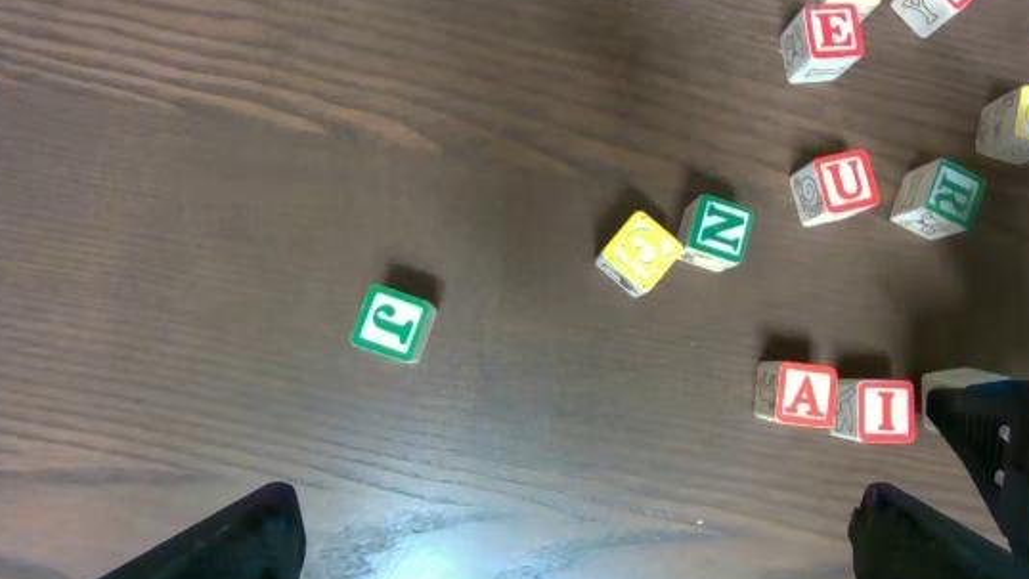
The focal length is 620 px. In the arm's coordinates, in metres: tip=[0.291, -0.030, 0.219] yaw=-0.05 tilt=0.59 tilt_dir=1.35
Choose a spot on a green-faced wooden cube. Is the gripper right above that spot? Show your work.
Green-faced wooden cube: pixel (396, 320)
Going straight down, the gripper lands at: (517, 419)
Gap right in the image ≈ -0.058 m
Gap up in the image ≈ 0.048 m
Image right, in the arm's axes = (cos(yaw), sin(yaw)) = (cos(-0.05), sin(-0.05)) = (0.999, -0.050)
Image up, in the arm's axes = (-sin(yaw), cos(yaw)) = (0.050, 0.999)
Move = gap right × image right + gap up × image up = -0.058 × (0.999, -0.050) + 0.048 × (0.050, 0.999) = (-0.056, 0.051) m
Target = tip + move = (0.291, -0.030) + (-0.056, 0.051) = (0.235, 0.021) m
Distance to move = √((-0.056)² + 0.051²) = 0.076 m
Lined up (within 0.02 m)? 0.076 ≥ 0.02, so no
